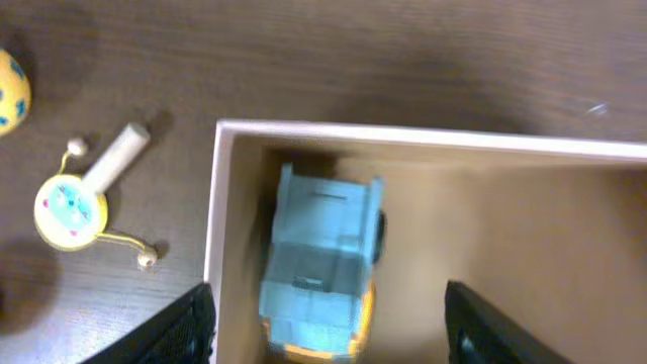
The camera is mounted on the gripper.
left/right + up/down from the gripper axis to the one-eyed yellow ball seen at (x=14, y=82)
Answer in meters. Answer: Left: 0.20 m / up: 0.04 m
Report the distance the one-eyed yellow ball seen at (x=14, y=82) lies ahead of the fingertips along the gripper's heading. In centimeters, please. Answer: About 15 cm
